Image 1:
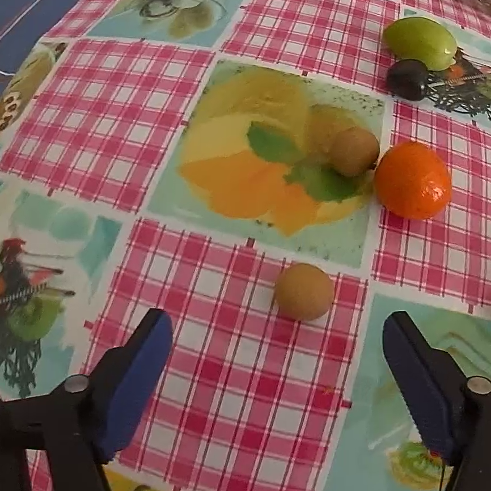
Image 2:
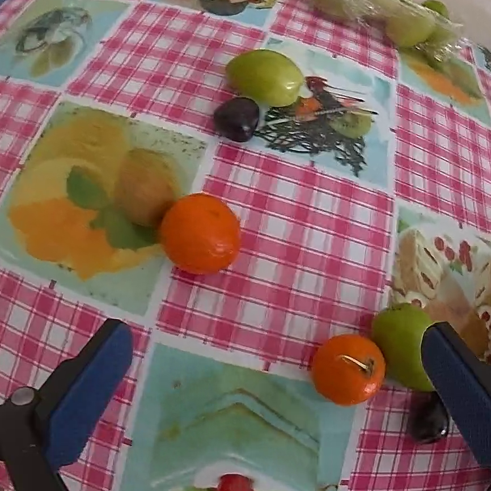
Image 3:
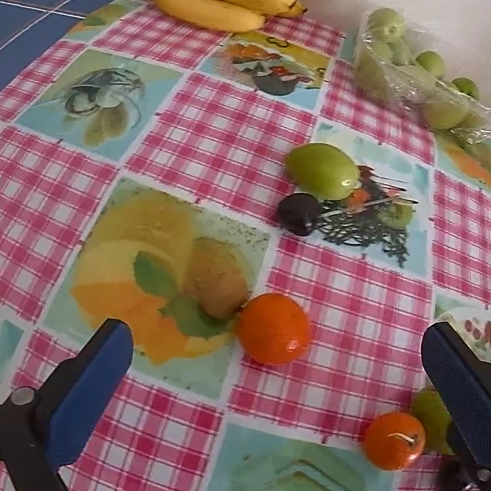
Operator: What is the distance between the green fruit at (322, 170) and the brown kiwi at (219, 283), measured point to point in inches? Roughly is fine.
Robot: It's about 4 inches.
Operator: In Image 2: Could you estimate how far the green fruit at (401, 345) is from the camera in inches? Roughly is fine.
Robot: About 6 inches.
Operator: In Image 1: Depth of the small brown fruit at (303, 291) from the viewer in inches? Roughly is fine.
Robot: Somewhere near 6 inches.
